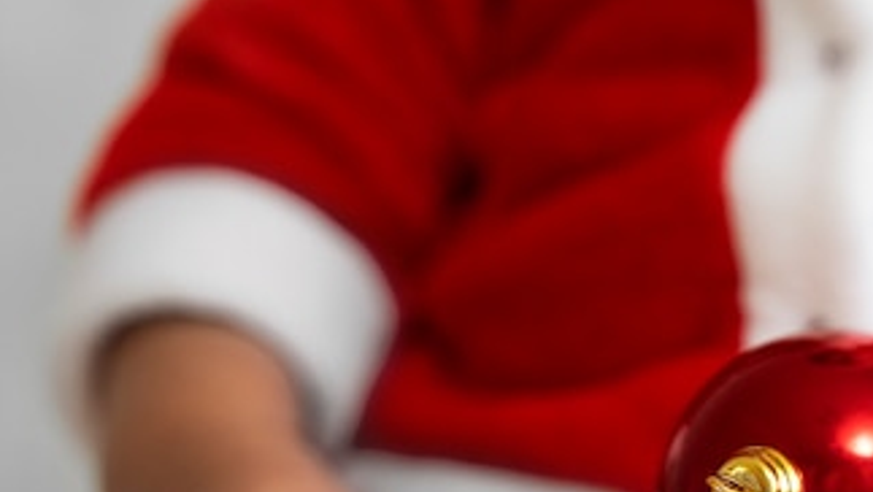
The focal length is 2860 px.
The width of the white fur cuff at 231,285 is 7 cm.
